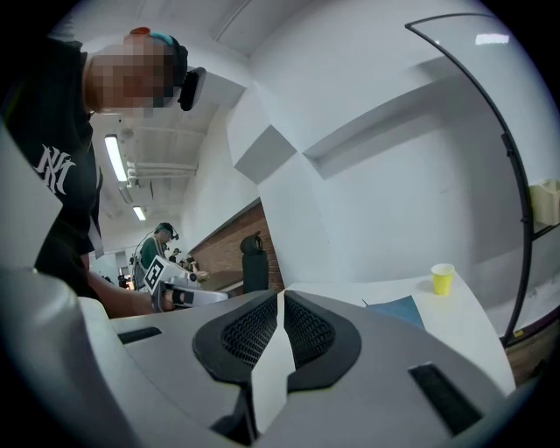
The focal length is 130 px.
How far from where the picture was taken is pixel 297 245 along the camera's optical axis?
741 millimetres

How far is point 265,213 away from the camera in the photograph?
0.897 m

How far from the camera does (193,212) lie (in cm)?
251.8

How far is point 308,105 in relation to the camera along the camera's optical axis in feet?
1.903

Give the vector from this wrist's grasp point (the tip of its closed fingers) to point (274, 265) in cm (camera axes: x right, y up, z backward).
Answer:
(-6.1, -31.6, -109.1)

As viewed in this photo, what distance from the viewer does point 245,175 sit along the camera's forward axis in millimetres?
866

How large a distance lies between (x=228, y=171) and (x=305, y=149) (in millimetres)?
972

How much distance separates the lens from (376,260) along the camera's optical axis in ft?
1.985

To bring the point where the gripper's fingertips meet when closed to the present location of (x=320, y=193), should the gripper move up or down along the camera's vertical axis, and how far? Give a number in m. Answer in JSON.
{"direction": "up", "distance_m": 0.223}

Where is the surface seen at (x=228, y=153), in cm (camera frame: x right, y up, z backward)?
(-57.1, 78.3, -127.6)

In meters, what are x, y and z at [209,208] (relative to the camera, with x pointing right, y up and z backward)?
(-1.065, 0.254, -1.811)

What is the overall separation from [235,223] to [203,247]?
1769 mm

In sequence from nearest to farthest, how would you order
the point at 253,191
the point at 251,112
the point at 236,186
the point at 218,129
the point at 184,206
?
1. the point at 251,112
2. the point at 253,191
3. the point at 236,186
4. the point at 218,129
5. the point at 184,206

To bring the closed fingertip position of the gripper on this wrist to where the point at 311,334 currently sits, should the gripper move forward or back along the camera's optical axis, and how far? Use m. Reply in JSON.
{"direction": "back", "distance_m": 0.037}

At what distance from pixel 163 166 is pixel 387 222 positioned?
2.989 m

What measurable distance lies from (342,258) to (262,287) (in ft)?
1.699

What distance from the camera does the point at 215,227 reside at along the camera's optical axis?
1715mm

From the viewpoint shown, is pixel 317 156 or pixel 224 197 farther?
pixel 224 197

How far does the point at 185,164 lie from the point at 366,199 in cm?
306.3

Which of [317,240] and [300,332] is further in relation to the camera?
[317,240]

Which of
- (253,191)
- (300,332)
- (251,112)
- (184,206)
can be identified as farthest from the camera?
(184,206)

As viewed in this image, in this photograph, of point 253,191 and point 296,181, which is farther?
point 253,191

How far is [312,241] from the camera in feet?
2.202

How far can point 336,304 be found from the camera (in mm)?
76

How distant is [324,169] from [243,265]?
1.010 metres

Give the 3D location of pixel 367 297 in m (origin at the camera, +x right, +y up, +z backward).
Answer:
(0.308, -0.258, -0.391)

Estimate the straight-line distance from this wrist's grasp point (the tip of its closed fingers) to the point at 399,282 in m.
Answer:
0.566
